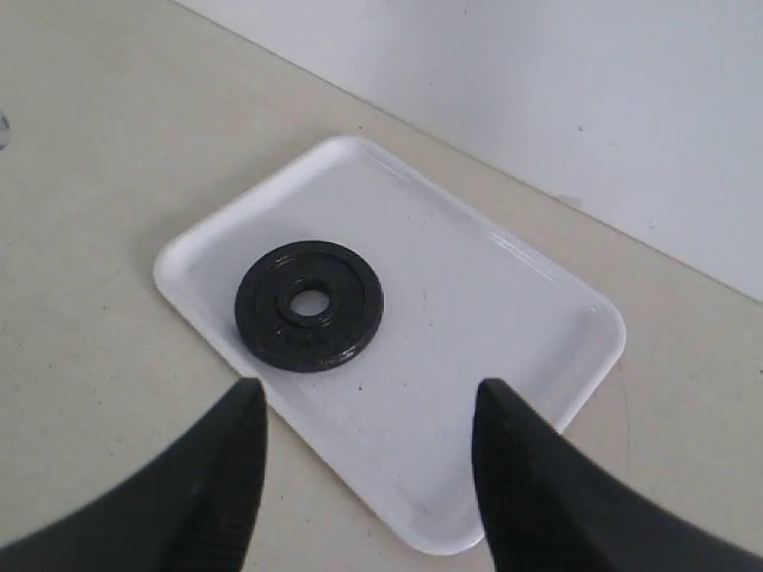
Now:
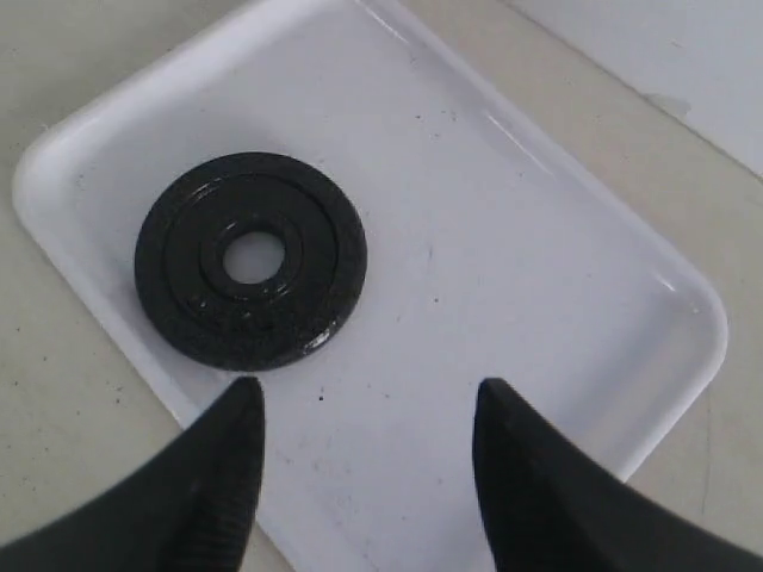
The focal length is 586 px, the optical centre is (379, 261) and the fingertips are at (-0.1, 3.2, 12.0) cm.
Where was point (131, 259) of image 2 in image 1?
[232, 306]
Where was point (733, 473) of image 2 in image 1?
[645, 420]
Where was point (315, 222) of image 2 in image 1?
[349, 278]
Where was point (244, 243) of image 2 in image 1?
[303, 295]
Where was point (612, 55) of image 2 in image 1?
[529, 174]
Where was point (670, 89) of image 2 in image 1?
[570, 191]
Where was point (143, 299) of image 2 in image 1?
[241, 329]
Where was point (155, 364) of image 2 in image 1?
[253, 371]
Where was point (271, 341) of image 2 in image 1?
[325, 352]
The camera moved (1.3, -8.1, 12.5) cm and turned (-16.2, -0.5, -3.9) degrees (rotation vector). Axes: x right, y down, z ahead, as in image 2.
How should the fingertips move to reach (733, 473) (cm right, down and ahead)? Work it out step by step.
Match in image 1: (645, 420)
Lens distortion: small
Corrected for the turn = (645, 420) rotated by (16.2, 0.5, 3.9) degrees = (635, 268)
Disparity in y = 268 − 473 = -205 px
Pixels from centre = 268 − 261 = 7 px
Depth = (focal length × move down − pixels from centre × move ahead) / disparity = (586 × (-8.1) − 7 × 12.5) / (-205) = (-4746.6 − 87.5) / (-205) = -4834.1 / (-205) = 23.6 cm
Right of the camera ≈ 14.1 cm
Down from the camera ≈ 8.5 cm
Offset = (right, down, depth) − fingertips = (14.1, 8.5, 23.6) − (-0.1, 3.2, 12.0) = (14.2, 5.3, 11.6) cm
Is that point where the fingertips would close? no
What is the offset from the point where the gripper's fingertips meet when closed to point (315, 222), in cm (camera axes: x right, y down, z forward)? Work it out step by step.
Match in image 1: (349, 278)
Lens distortion: small
Corrected for the turn = (349, 278) rotated by (16.2, 0.5, 3.9) degrees = (358, 107)
Disparity in y = 107 − 222 = -115 px
Pixels from centre = 107 − 261 = -154 px
Depth = (focal length × move down − pixels from centre × move ahead) / disparity = (586 × (-8.1) − (-154) × 12.5) / (-115) = (-4746.6 − (-1925)) / (-115) = -2821.6 / (-115) = 24.5 cm
Right of the camera = (x − centre x) × depth / focal length = (315 − 379) × 24.5 / 586 = -2.7 cm
Down from the camera = (y − centre y) × depth / focal length = (222 − 261) × 24.5 / 586 = -1.6 cm
Offset = (right, down, depth) − fingertips = (-2.7, -1.6, 24.5) − (-0.1, 3.2, 12.0) = (-2.6, -4.8, 12.5) cm
Is that point where the fingertips would close? no
